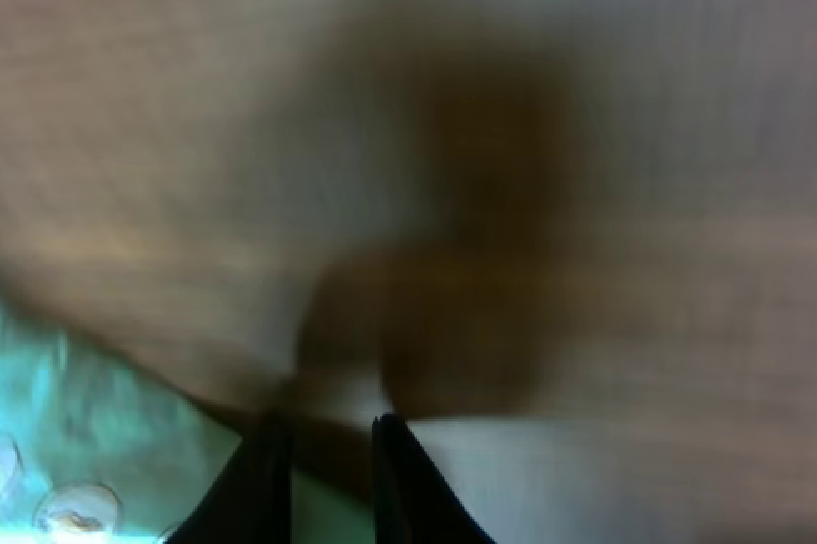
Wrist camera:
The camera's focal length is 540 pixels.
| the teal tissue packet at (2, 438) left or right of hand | Left |
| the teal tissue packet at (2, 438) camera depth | 112 mm |
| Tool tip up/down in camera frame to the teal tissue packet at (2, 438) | Down |
